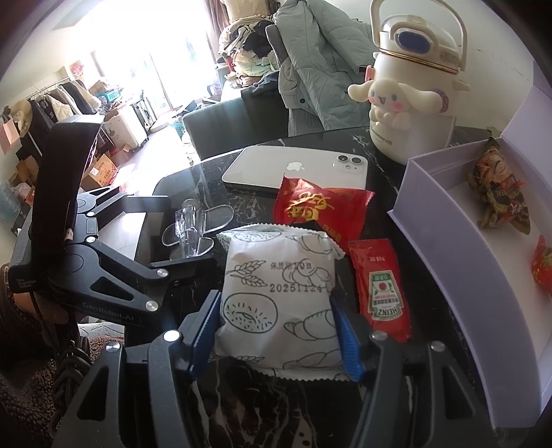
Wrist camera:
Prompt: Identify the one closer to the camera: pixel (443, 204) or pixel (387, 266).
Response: pixel (443, 204)

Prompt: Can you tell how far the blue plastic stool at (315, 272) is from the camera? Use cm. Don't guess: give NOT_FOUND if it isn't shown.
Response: NOT_FOUND

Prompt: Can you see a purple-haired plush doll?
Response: no

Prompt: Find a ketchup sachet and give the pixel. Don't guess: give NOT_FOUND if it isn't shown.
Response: (381, 289)

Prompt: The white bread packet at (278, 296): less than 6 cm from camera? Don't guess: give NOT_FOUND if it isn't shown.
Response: no

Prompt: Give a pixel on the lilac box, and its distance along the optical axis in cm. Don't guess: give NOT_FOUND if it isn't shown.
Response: (449, 220), 9.6 cm

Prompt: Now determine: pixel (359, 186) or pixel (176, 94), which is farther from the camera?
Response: pixel (176, 94)

